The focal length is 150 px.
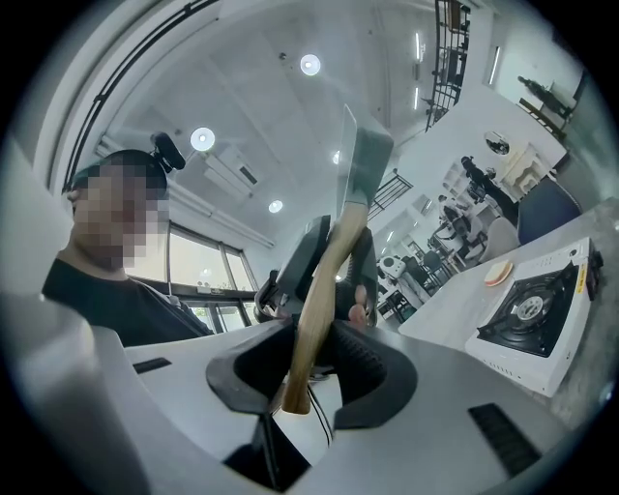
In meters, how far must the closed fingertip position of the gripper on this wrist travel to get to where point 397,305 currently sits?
3.24

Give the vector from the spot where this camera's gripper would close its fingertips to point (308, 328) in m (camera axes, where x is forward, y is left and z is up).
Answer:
(-0.016, -0.004, 0.000)

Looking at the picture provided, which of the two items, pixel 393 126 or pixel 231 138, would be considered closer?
pixel 231 138

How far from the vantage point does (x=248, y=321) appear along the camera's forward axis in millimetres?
2725

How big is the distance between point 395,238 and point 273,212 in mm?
4023

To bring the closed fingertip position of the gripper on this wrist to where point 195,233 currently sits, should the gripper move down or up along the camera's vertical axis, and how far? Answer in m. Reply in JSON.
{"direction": "up", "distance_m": 0.429}

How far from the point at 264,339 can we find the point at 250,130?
13.653ft

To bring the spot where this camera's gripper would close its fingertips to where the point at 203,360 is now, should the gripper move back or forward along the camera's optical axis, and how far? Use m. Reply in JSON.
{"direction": "back", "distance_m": 0.064}

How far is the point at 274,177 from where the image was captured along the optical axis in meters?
3.95

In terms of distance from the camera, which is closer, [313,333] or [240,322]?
[313,333]

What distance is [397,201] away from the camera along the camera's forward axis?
14.313 feet

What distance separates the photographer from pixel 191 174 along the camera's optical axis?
2523 millimetres

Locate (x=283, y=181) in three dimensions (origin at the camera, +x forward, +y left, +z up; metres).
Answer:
(4.217, 0.894, 2.078)

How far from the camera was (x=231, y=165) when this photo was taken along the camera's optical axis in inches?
115.69

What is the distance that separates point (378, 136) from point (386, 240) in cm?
476.0

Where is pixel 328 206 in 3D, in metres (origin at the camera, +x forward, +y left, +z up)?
(5.288, -0.576, 1.571)

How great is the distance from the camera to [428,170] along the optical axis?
10.423ft

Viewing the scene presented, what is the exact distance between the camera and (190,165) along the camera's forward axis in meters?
2.38

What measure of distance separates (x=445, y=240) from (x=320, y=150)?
4.41 metres

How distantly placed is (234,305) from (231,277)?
75.7 centimetres

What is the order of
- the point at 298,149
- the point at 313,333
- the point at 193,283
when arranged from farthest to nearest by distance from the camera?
the point at 298,149 → the point at 193,283 → the point at 313,333

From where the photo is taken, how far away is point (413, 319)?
77.1 cm

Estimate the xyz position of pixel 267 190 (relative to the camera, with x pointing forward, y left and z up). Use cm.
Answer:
(409.9, 136.2, 173.0)

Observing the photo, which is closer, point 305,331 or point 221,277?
point 305,331

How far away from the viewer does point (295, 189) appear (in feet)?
15.32

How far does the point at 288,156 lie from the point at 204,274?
3.73 meters

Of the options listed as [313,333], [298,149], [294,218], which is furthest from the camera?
[294,218]
